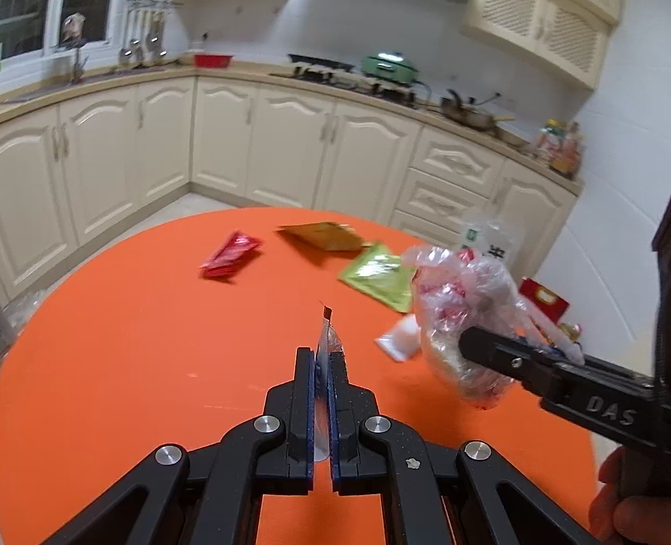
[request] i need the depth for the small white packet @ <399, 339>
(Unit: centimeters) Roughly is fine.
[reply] 38
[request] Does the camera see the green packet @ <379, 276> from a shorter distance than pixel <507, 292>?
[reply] Nope
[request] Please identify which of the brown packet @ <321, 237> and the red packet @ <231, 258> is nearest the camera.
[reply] red packet
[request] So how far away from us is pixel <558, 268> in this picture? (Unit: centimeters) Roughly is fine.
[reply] 128
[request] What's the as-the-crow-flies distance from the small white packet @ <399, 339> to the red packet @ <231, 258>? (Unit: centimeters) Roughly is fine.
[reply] 24
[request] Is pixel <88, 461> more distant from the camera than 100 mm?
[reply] Yep
